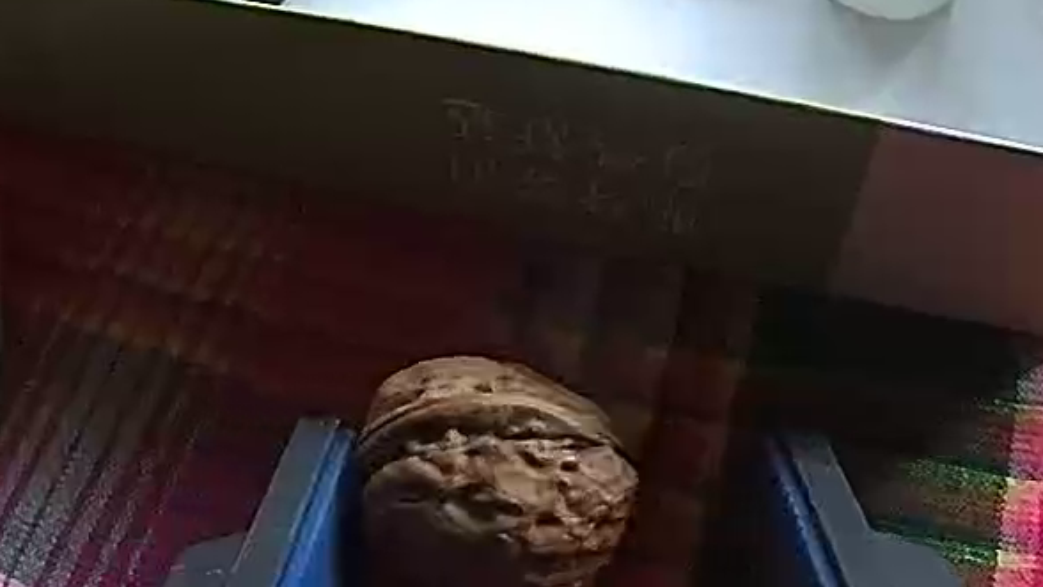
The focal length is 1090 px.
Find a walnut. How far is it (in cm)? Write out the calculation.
Pixel: (499, 486)
Opposite edges: (361, 461), (632, 506)
Size in pixels = √((632 − 361)² + (506 − 461)²) = 275 px
Real size ≈ 2.9 cm
Distance from the camera = focal length × real size ÷ size in pixels = 1090 × 2.9 ÷ 275 = 11.5 cm
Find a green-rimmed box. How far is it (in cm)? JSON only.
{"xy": [509, 6], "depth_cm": 17.8}
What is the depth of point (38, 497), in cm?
12.7
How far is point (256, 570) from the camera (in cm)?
8.7
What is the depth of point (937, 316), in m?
0.139
